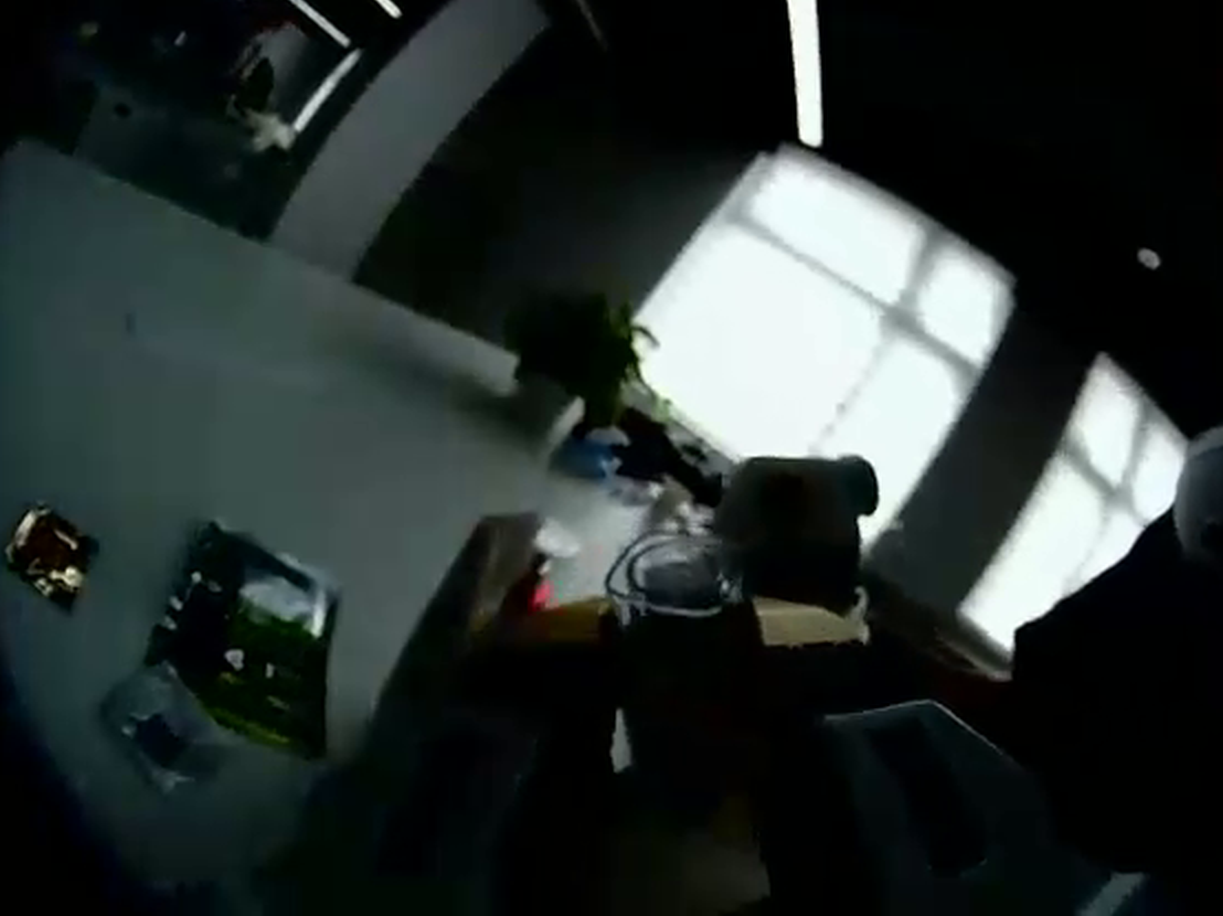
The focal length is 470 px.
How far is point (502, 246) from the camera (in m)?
2.657
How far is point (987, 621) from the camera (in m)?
1.900
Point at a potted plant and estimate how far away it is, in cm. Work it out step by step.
Position in the image: (575, 341)
Edges: (519, 360), (639, 360)
Apparent size = 639 - 519 = 120 px
Real size ~ 26.9 cm
Distance from the camera = focal length * real size / apparent size = 470 * 26.9 / 120 = 105.4 cm
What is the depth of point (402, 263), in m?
2.761
